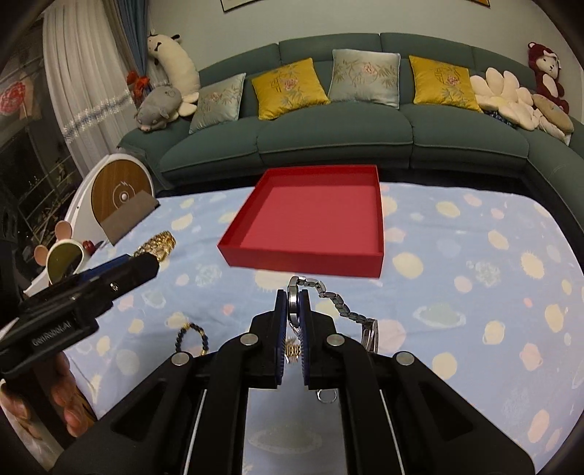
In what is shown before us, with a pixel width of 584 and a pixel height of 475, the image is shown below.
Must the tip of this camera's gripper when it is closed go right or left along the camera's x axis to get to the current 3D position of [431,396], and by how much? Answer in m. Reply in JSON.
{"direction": "right", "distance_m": 0.043}

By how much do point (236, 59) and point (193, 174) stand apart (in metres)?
0.989

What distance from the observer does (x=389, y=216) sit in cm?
37.0

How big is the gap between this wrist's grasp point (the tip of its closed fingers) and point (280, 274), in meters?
0.202

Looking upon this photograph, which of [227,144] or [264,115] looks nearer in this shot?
[227,144]

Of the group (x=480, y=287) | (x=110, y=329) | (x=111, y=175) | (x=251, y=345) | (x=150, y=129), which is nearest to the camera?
(x=251, y=345)

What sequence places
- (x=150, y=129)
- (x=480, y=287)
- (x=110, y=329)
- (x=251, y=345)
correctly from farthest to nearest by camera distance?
(x=150, y=129)
(x=110, y=329)
(x=480, y=287)
(x=251, y=345)

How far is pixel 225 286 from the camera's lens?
333 mm

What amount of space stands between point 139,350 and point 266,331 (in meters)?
0.322

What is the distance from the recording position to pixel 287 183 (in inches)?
19.66

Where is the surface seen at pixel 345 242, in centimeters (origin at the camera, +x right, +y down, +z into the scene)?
(8.5, 0.8, 35.1)

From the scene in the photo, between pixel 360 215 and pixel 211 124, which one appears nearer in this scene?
pixel 360 215

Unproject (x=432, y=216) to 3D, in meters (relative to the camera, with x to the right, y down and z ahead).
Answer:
(0.253, -0.037, 0.348)

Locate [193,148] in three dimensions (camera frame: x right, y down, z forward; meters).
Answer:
(-0.556, -0.500, 1.110)

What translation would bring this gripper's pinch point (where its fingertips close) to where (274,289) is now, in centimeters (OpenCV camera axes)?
(-2.6, 3.7, 18.2)

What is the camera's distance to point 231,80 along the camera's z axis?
3.999ft

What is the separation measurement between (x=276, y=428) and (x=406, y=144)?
0.992 metres

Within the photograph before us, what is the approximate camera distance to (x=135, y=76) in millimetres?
1114

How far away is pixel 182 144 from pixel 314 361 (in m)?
1.434

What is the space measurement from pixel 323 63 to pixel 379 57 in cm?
38.5

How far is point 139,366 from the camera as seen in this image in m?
0.240

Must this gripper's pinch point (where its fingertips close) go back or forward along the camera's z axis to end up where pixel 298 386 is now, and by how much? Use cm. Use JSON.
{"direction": "forward", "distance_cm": 7.8}

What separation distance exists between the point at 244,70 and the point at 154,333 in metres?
1.704

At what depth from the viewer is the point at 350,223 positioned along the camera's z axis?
1.249 feet

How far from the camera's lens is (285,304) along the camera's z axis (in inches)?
4.45

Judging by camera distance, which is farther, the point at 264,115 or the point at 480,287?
the point at 264,115

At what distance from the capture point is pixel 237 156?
103.0 centimetres
